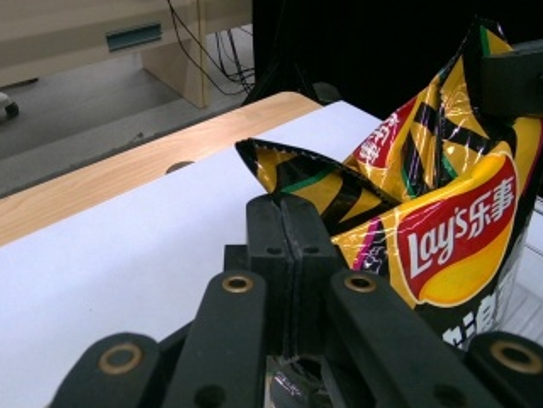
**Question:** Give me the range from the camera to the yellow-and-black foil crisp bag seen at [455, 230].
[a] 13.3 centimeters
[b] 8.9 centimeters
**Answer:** a

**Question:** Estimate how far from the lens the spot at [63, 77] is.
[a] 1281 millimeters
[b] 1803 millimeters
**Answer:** b

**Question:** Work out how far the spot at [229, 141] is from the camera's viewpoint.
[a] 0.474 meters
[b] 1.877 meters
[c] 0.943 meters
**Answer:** a

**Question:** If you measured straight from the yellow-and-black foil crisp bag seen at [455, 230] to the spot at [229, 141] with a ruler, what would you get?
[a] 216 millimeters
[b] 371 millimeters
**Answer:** b

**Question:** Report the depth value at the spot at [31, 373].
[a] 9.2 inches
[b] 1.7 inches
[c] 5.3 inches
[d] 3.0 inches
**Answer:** a

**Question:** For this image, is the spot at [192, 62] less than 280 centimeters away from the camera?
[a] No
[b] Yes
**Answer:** b

